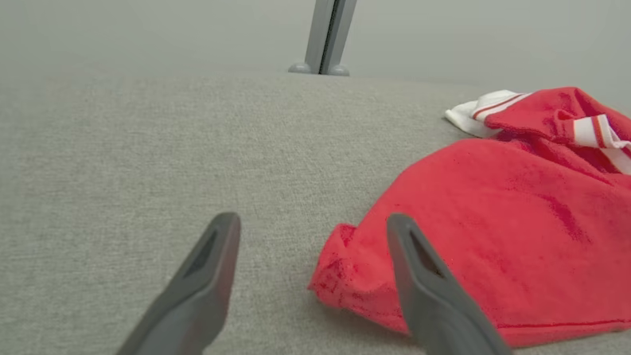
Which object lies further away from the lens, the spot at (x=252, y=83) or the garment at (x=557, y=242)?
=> The spot at (x=252, y=83)
